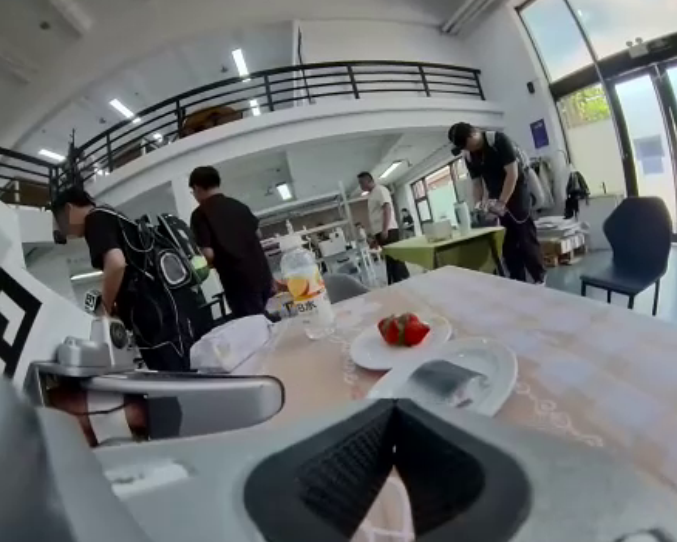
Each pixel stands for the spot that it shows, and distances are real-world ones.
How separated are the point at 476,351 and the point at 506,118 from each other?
498.9cm

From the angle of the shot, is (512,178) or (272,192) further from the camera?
(272,192)

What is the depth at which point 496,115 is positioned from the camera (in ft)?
10.473

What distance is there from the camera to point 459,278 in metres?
0.498

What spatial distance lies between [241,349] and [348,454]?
0.439 metres

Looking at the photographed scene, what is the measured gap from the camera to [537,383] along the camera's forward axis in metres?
0.150

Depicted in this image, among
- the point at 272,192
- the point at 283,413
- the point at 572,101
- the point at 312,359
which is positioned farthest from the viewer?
the point at 272,192

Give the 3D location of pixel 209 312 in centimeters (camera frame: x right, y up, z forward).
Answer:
(-148.0, -45.6, 259.3)

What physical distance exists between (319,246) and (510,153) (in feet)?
8.131

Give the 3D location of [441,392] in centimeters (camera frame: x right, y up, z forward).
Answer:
(9.0, -11.4, 18.4)

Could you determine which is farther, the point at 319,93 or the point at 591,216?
the point at 319,93

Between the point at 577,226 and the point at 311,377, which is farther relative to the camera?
the point at 577,226

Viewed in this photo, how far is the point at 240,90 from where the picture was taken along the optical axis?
2960 mm

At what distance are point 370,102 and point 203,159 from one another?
7.750 feet

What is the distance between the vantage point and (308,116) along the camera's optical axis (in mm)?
2848

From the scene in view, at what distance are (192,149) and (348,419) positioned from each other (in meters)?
3.671

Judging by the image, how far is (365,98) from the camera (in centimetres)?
312.9

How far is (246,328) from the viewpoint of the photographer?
490 mm

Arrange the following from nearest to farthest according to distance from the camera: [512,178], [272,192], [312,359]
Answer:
[312,359] → [512,178] → [272,192]

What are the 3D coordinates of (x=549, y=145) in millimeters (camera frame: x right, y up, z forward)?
(3210, 2094, 2491)

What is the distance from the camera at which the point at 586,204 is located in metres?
2.035

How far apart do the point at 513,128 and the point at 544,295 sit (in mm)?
4668

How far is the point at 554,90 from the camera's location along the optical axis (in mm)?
2161
